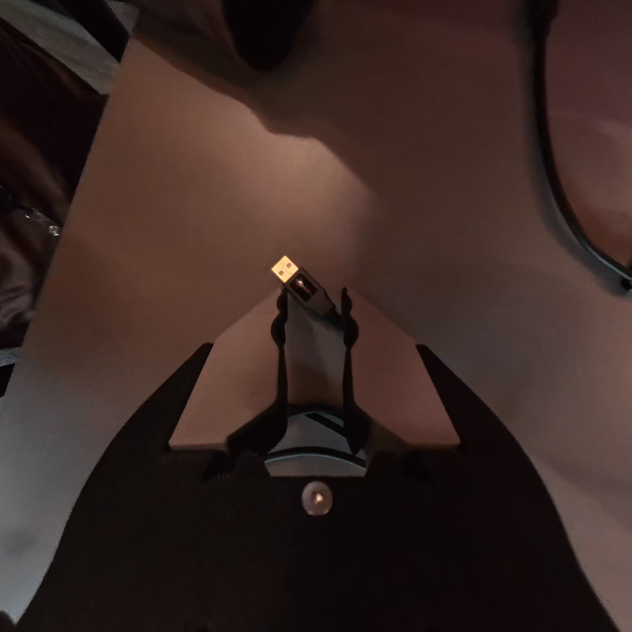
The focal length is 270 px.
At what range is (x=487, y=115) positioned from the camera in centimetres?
13.8

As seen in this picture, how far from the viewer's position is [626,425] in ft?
0.444

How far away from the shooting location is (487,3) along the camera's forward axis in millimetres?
135

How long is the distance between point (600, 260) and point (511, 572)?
0.512 ft

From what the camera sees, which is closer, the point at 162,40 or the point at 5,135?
the point at 162,40

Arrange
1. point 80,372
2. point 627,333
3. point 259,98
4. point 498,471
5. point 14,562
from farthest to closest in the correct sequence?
point 14,562
point 80,372
point 259,98
point 627,333
point 498,471

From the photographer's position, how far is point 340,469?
0.164 meters

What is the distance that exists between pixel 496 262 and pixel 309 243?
103mm

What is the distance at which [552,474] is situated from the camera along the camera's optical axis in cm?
14.3

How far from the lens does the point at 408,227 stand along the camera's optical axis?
0.149m

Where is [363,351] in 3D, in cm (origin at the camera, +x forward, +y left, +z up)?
(9.1, -1.6, -1.2)

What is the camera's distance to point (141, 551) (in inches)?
1.69

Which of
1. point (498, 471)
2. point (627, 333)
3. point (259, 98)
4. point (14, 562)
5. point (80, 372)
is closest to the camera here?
point (498, 471)

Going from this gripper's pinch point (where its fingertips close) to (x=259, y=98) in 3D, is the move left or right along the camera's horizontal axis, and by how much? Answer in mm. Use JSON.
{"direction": "left", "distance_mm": 33}

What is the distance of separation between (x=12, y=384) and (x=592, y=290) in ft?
1.269

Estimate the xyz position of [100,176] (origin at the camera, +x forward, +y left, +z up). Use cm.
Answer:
(18.0, 14.6, 9.5)

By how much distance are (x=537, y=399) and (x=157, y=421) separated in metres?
0.177

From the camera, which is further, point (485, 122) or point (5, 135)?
point (5, 135)

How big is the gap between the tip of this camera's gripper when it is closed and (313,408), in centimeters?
6.9

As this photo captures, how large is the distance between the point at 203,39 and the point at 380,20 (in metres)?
0.106

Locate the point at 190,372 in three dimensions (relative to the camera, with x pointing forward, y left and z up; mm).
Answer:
(82, 39, -18)

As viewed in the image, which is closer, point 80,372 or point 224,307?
point 224,307

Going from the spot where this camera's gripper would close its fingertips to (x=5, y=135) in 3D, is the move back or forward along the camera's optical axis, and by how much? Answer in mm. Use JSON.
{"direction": "forward", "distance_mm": 84}

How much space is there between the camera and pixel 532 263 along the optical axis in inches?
5.46

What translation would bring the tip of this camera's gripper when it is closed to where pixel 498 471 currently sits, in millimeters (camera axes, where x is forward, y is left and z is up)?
(-95, -40, -48)

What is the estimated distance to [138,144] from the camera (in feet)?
0.570

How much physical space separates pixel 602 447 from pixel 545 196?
133 millimetres
